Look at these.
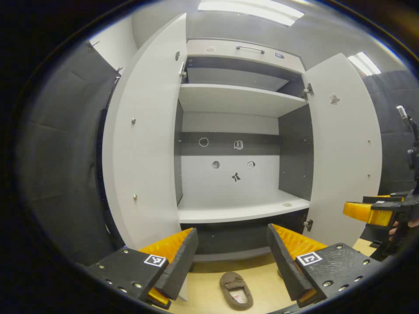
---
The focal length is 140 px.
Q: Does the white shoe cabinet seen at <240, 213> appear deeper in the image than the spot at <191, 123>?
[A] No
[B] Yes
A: [A] No
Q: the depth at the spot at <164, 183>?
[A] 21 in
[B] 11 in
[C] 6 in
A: [B] 11 in
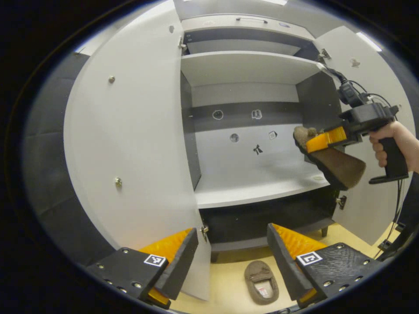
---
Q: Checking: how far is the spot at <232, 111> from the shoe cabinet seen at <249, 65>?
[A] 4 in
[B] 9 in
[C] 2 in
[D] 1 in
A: [B] 9 in
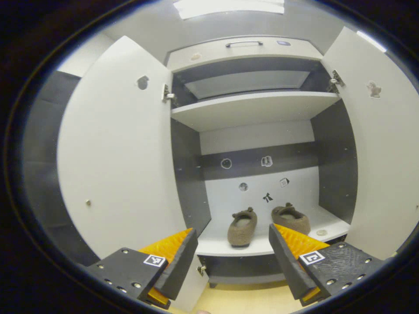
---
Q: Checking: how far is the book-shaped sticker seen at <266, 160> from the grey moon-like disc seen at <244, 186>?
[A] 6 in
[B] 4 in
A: [A] 6 in
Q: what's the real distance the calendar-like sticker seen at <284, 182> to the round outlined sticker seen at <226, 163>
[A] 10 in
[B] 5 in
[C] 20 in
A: [A] 10 in
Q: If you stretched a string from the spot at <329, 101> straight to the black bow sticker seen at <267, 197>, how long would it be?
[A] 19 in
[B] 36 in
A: [A] 19 in
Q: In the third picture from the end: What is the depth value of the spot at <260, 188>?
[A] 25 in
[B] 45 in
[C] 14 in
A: [A] 25 in
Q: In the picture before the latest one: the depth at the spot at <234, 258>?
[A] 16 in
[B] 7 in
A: [A] 16 in
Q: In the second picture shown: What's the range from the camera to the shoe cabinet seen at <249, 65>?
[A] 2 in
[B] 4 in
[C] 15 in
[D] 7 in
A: [C] 15 in
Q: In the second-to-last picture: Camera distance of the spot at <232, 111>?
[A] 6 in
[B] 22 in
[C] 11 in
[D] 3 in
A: [B] 22 in
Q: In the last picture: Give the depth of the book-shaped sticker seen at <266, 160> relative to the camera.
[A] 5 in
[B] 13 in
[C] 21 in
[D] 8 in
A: [C] 21 in
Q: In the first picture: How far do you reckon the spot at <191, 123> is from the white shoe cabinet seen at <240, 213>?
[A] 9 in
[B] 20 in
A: [B] 20 in
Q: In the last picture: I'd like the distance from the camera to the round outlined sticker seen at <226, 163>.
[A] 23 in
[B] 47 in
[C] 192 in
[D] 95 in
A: [A] 23 in
